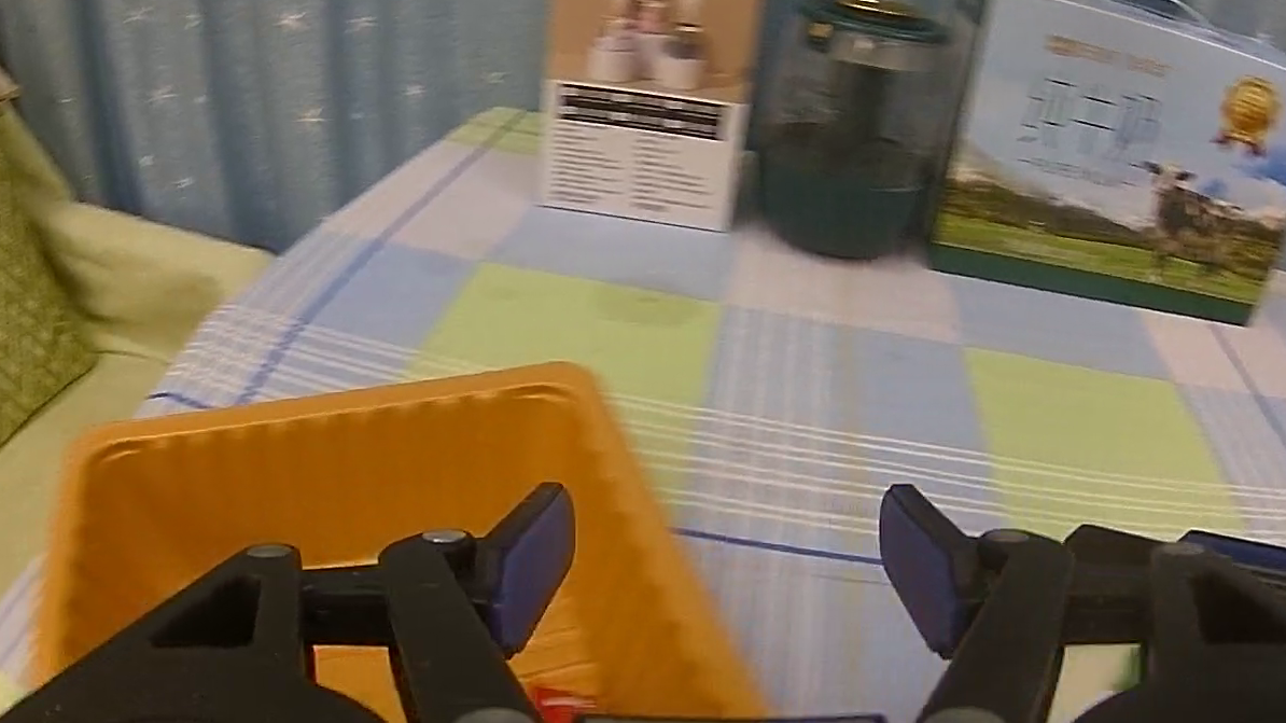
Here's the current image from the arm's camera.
Could you tell me whether the dark green jar would fit into a gap 7 cm wide? Yes or no? No.
Longest visible extent of the dark green jar in centimetres? A rough figure will do. Reply in plain English. The longest measurement of the dark green jar is around 17 cm.
So which is further, the orange ribbed tray or the dark green jar? Reply in plain English. Given the orange ribbed tray and the dark green jar, the farther one from the lens is the dark green jar.
